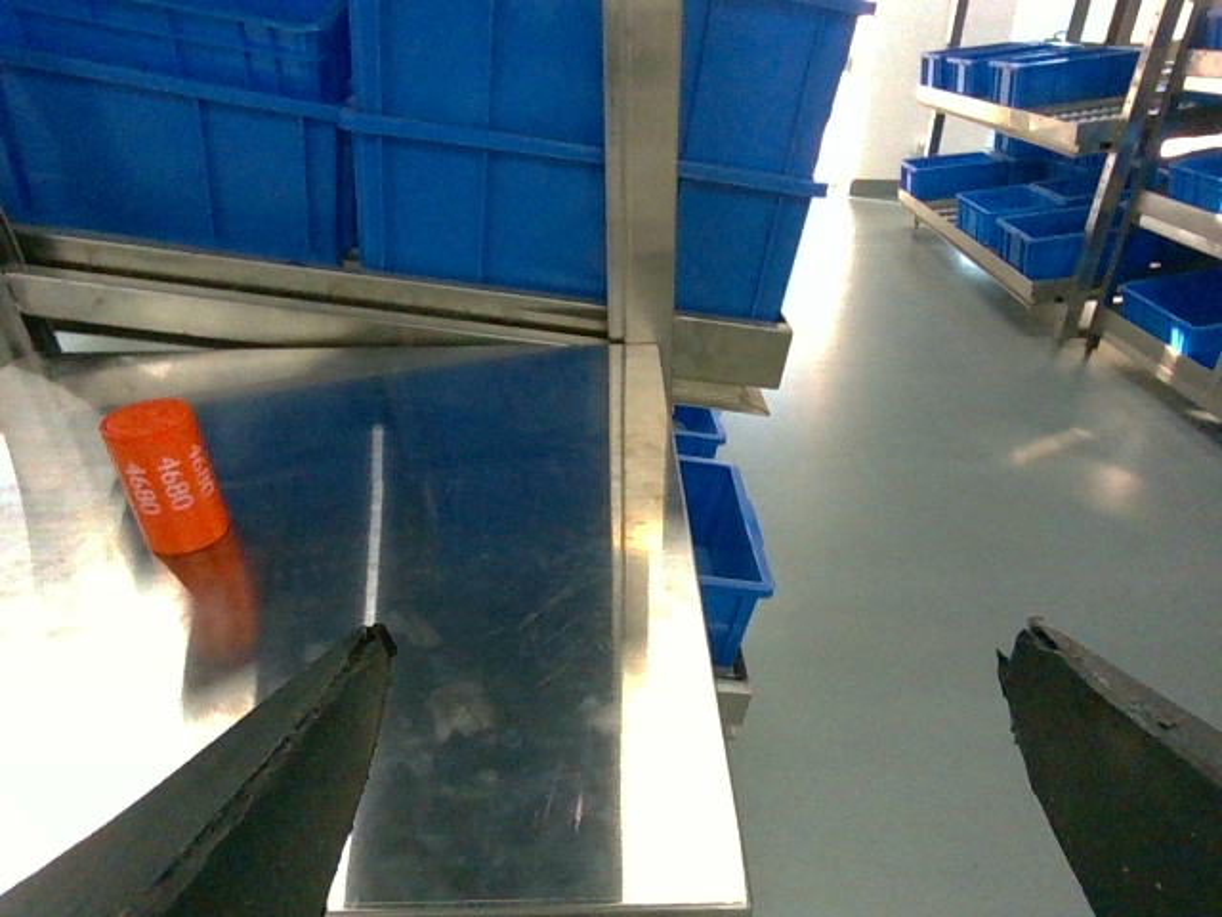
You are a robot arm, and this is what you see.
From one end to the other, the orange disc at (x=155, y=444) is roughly 3.7 in.
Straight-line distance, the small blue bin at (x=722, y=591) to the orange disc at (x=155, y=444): 30.7 in.
